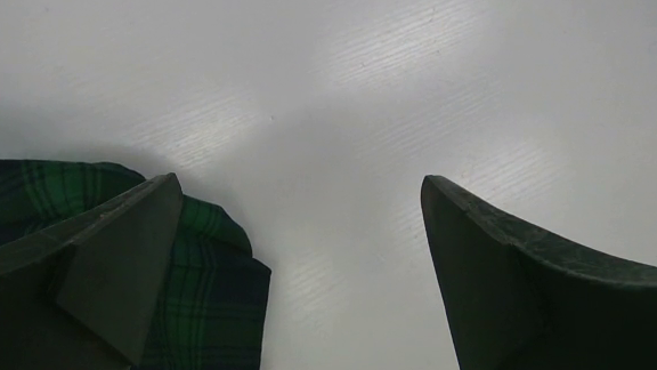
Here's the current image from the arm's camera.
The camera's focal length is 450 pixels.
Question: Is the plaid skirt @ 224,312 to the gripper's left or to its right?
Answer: left

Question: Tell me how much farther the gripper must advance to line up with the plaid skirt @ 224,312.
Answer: 0.011 metres

